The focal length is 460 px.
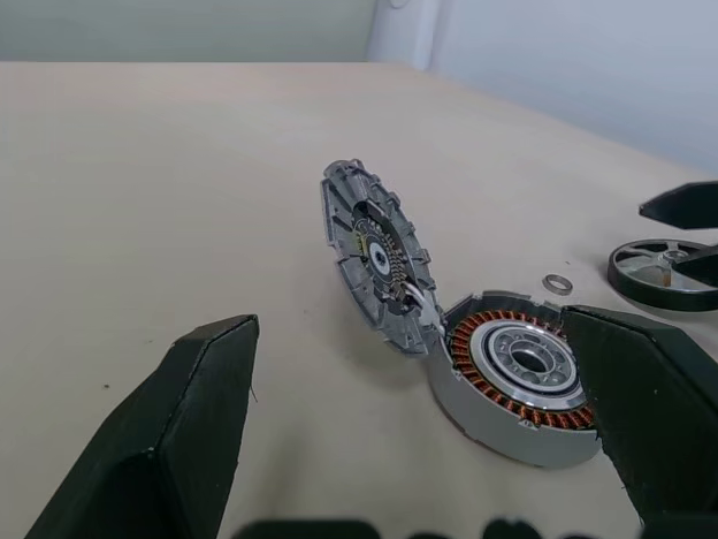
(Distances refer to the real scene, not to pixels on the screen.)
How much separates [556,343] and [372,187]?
10.4 centimetres

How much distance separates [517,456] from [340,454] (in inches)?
2.56

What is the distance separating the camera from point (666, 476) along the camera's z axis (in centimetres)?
6.9

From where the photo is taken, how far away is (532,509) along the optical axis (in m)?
0.157

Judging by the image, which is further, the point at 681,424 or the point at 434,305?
the point at 434,305

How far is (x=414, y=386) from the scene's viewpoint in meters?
0.190

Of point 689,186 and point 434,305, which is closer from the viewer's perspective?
point 434,305

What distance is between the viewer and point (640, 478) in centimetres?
7.5

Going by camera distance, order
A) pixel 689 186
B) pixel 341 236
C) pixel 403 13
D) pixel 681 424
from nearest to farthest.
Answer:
pixel 681 424 → pixel 341 236 → pixel 689 186 → pixel 403 13

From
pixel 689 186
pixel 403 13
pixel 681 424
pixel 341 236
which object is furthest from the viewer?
pixel 403 13

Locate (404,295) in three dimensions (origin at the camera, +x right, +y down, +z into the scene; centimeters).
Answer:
(1.8, 1.0, 17.9)

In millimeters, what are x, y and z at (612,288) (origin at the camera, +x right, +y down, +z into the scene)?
(159, 12, 282)

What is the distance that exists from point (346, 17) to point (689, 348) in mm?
978

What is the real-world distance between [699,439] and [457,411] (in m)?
0.114

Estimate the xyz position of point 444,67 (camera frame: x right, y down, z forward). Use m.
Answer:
(0.165, -0.389, 0.873)

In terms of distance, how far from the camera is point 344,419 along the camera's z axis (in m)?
0.171

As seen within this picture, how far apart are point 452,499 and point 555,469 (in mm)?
45

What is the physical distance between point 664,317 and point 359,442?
201mm

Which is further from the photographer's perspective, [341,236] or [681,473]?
[341,236]

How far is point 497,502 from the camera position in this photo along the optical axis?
15.6 centimetres

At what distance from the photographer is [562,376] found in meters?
0.181

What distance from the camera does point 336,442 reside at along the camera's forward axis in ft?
0.531

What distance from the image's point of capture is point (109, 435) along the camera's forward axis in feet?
0.202
